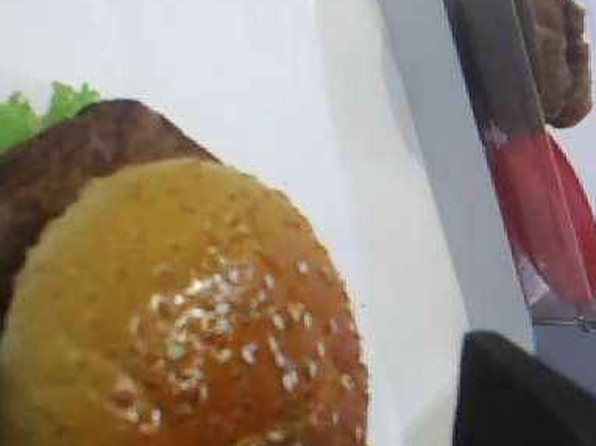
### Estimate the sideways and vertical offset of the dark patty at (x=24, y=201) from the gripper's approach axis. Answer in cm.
left: 3.8 centimeters, up: 2.6 centimeters

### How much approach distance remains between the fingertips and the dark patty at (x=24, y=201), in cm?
approx. 3.1 centimeters

